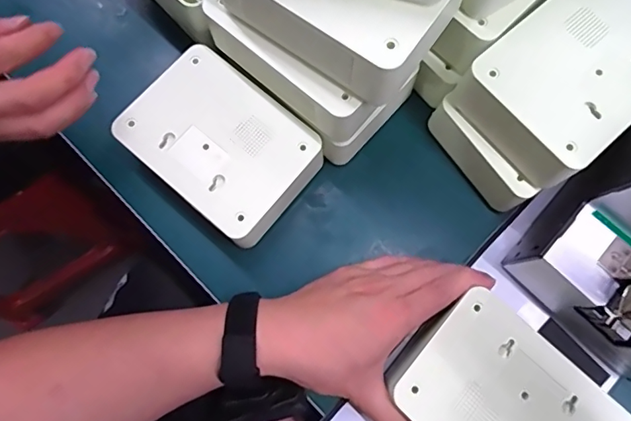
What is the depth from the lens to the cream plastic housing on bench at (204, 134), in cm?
40.3
